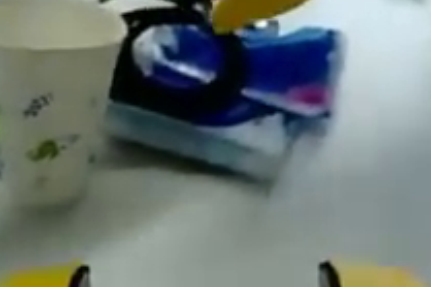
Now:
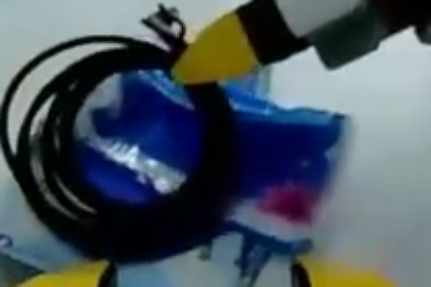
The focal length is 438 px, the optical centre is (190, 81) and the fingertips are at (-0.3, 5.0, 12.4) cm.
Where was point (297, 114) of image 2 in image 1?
[298, 35]
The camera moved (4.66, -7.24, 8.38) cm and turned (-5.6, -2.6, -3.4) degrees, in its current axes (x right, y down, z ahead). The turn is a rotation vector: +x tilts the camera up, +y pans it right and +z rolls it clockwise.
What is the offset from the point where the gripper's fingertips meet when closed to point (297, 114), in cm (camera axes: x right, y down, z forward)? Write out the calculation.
In image 1: (298, 35)
Lens distortion: small
Without the rotation = (298, 35) rotated by (5.6, 2.6, 3.4) degrees = (325, -2)
Disparity in y = -2 - 114 = -116 px
Pixels from centre = -2 - 81 = -83 px
Depth = (focal length × move down - pixels from centre × move ahead) / disparity = (438 × (-7.24) - (-83) × 8.38) / (-116) = (-3171.12 - (-695.54)) / (-116) = -2475.58 / (-116) = 21.3 cm
Right of the camera = (x - centre x) × depth / focal length = (297 - 190) × 21.3 / 438 = 5.2 cm
Down from the camera = (y - centre y) × depth / focal length = (114 - 81) × 21.3 / 438 = 1.6 cm
From the fingertips = (right, down, depth) - fingertips = (5.2, 1.6, 21.3) - (-0.3, 5.0, 12.4) = (5.5, -3.4, 8.9) cm
Between the fingers? no
